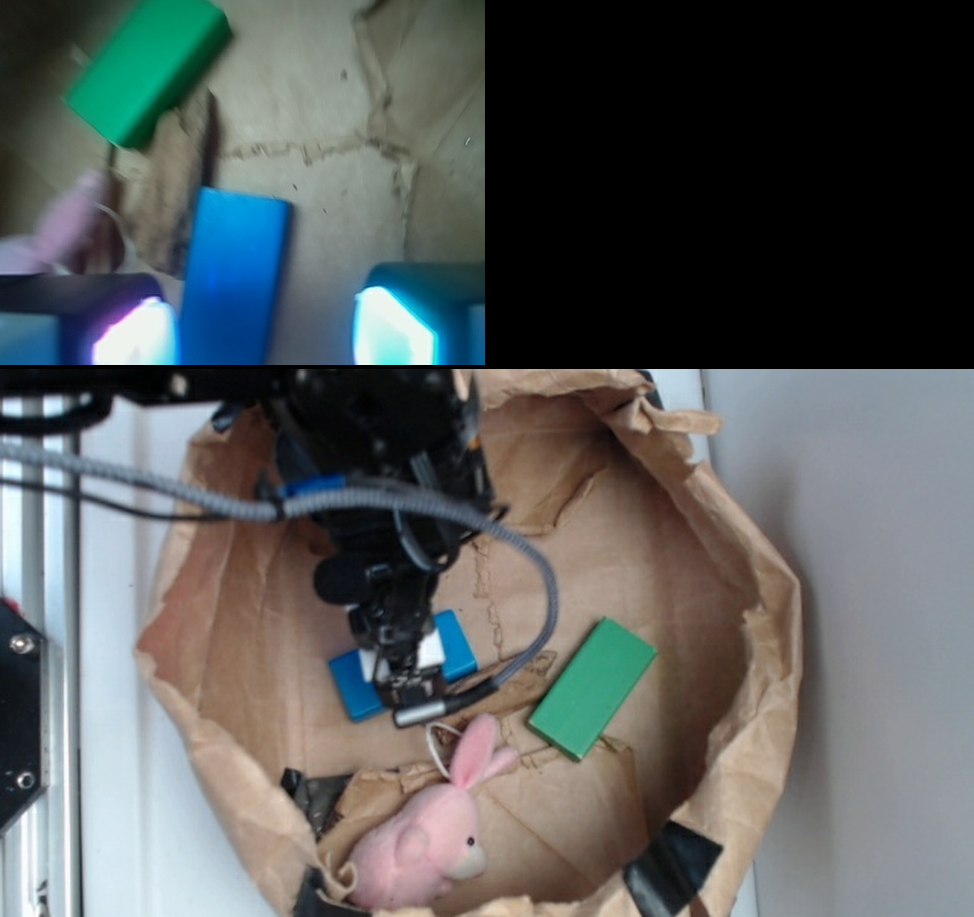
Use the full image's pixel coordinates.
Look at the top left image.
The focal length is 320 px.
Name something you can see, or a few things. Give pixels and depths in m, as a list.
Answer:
- green block (150, 59): 0.114 m
- blue block (233, 286): 0.102 m

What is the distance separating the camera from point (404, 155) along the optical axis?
10.2 cm

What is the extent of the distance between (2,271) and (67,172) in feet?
0.161

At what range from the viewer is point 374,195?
106 millimetres

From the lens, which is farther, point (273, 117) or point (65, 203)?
point (273, 117)

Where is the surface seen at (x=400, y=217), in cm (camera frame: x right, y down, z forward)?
(5.1, 1.2, 10.2)

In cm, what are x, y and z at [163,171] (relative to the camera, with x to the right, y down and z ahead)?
(-2.8, -0.4, 11.6)

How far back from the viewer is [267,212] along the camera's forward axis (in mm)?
101

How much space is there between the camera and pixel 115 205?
0.129 m

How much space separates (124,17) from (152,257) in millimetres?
99

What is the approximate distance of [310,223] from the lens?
111 mm

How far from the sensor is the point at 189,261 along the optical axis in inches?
4.19

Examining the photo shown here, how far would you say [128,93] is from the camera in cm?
11.4

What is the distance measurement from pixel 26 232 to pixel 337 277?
0.131 m

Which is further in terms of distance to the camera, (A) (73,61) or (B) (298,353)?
(A) (73,61)

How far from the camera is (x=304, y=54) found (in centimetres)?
11.5

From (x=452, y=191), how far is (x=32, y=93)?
173 millimetres
